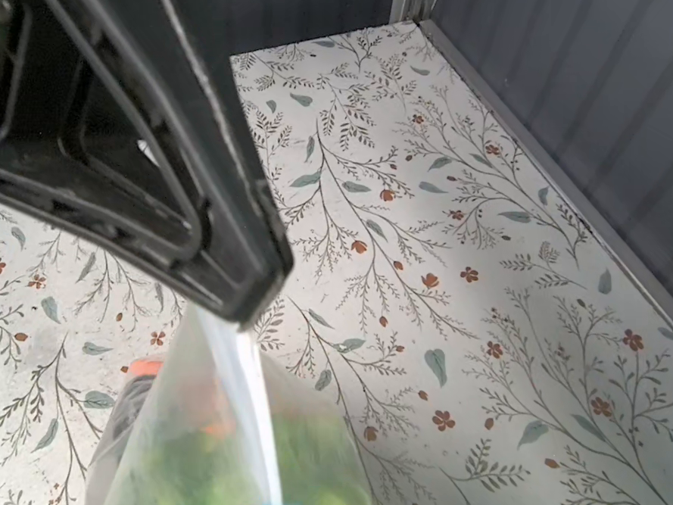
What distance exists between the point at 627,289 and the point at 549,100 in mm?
230

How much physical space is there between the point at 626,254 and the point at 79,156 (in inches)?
21.72

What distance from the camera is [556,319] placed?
48.9 centimetres

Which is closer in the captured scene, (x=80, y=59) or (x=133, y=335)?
(x=80, y=59)

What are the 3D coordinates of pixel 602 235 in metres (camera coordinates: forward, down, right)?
(0.553, -0.016, 0.266)

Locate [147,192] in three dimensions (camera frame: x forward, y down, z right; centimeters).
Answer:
(10.4, -1.2, -4.0)

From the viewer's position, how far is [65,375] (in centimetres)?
40.5

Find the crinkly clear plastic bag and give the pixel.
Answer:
(148,438)

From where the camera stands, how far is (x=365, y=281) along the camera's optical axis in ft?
1.611

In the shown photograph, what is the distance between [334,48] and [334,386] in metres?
0.457

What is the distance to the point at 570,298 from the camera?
0.504m

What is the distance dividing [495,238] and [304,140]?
0.232m

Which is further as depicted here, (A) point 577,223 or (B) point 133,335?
(A) point 577,223

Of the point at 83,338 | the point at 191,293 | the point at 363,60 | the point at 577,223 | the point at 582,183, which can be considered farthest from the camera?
the point at 363,60

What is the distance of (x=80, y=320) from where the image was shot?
0.434 metres

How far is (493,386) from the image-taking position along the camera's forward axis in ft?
1.457

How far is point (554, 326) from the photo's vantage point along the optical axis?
48.4 cm

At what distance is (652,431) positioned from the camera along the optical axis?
0.438 meters
